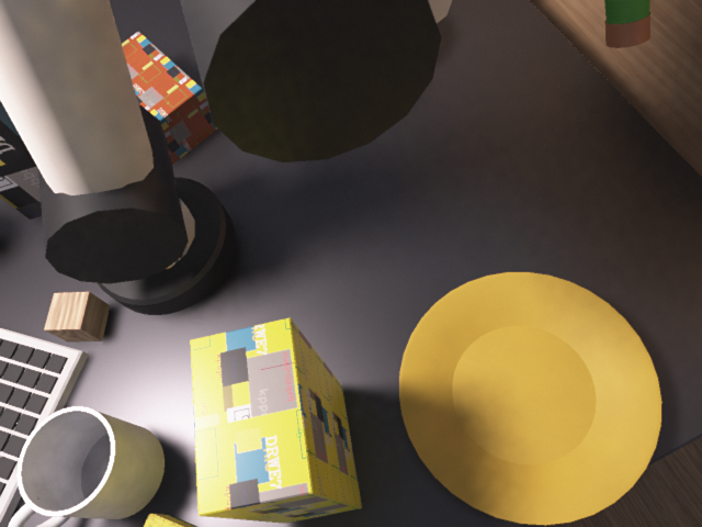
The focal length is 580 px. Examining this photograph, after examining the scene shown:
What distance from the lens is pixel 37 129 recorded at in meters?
0.363

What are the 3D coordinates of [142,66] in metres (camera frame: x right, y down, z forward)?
(-0.224, -0.211, 0.620)

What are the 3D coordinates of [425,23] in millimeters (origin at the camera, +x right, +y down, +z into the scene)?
(31, -100, 242)

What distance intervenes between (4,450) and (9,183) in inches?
10.10

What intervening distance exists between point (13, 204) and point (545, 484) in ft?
1.886

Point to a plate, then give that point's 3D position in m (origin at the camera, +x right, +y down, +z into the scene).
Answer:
[530,397], at (0.144, 0.108, 0.464)

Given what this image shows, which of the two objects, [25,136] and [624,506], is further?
[624,506]

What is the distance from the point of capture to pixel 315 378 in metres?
0.381

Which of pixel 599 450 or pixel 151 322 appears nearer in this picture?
pixel 599 450

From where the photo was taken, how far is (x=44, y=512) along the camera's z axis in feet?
1.354

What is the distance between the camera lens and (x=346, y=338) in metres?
0.515

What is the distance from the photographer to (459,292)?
1.622ft

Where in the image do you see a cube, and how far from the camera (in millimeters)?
[77,316], 529 millimeters

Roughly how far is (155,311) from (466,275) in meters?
0.291

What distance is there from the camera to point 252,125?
26.1cm

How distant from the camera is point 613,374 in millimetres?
455

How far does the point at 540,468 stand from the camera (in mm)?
440

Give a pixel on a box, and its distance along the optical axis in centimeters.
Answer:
(269, 427), 31.8 centimeters

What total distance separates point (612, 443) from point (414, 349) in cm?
16.4

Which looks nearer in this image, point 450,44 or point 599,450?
point 599,450
